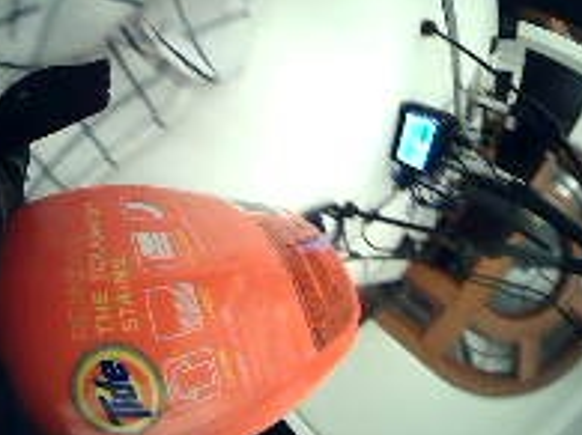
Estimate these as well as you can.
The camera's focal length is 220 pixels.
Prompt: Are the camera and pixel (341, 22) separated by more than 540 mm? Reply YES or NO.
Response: NO

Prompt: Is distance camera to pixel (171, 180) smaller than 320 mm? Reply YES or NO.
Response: YES

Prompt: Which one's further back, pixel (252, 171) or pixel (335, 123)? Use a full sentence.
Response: As for pixel (252, 171) and pixel (335, 123), the farther away is pixel (335, 123).

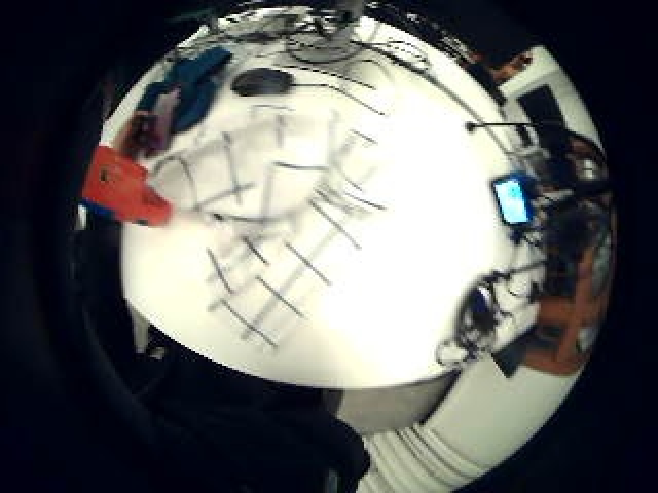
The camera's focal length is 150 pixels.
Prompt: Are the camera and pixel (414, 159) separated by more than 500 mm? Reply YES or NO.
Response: NO

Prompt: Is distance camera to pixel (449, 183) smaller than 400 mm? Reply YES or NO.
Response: YES

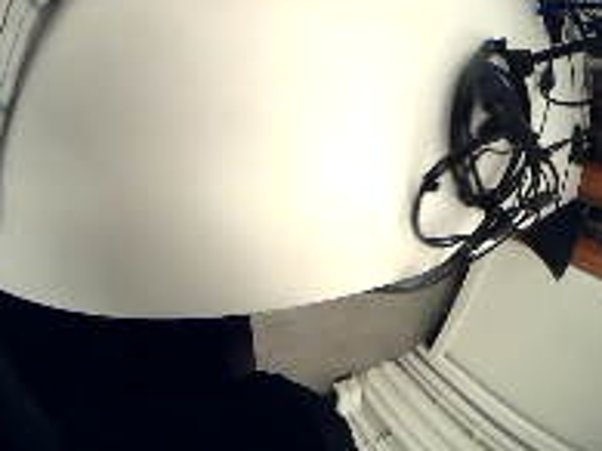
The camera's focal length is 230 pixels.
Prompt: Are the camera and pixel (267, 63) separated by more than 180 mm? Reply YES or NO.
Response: NO

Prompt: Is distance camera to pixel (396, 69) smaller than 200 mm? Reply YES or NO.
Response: YES

